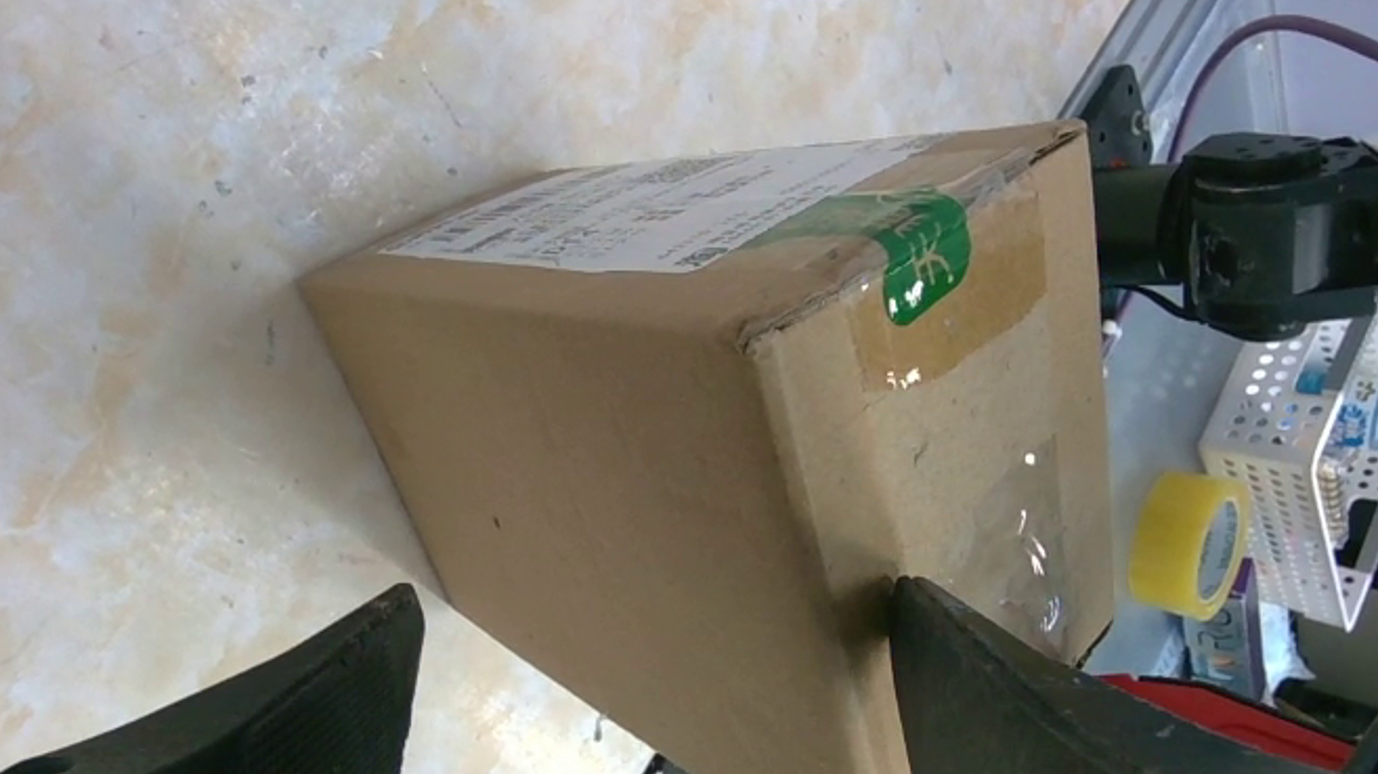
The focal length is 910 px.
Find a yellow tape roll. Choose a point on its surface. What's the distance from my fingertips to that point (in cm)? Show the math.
Where the fingertips would meet: at (658, 603), depth ≈ 14.9 cm
Yellow tape roll: at (1190, 538), depth ≈ 64.2 cm
Forward = object depth - fingertip depth = 64.2 - 14.9 = 49.3 cm
Right of the fingertips ≈ 37.9 cm
Down from the fingertips ≈ 1.9 cm
Total distance = √(forward² + right² + down²) = √(49.3² + 37.9² + 1.9²) = 62.2 cm
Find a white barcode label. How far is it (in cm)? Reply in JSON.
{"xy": [684, 227], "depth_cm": 16.9}
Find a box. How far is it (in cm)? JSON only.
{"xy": [720, 370], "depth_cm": 12.5}
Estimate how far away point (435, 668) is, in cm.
30.5
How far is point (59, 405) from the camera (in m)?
0.219
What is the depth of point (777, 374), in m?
0.120
